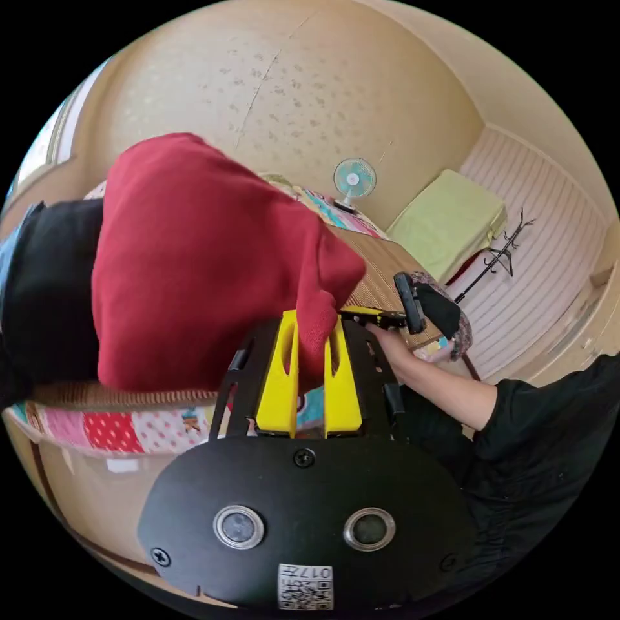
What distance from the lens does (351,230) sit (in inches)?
47.60

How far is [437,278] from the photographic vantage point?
200.8 centimetres

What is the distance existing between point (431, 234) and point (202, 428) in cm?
277.3

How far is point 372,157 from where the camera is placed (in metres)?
1.481

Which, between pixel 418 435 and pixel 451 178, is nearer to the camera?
pixel 418 435

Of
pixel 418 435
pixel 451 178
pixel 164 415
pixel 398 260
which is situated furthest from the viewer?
pixel 451 178

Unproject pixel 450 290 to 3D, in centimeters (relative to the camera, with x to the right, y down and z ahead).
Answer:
(208.8, -39.5, 228.5)

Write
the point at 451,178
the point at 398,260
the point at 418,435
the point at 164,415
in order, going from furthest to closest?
the point at 451,178, the point at 398,260, the point at 418,435, the point at 164,415

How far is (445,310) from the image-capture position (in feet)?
2.670

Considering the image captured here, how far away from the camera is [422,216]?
2013 mm

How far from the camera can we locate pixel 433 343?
0.712 m

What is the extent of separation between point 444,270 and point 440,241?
378 millimetres

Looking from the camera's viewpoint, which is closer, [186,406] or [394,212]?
[186,406]

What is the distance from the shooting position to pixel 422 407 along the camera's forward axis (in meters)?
0.521

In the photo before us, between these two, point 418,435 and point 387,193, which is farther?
point 387,193

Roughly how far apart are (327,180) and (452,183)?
71.98 inches

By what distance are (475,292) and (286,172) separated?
2927 millimetres

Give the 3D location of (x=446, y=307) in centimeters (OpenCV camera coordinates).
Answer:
(71.9, -4.6, 82.5)

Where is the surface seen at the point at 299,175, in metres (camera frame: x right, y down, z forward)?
(-0.136, -1.380, 1.475)

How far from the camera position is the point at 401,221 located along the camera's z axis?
7.379ft

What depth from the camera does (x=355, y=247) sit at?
1.022 metres

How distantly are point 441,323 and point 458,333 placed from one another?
0.203m

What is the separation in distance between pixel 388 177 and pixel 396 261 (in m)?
1.472
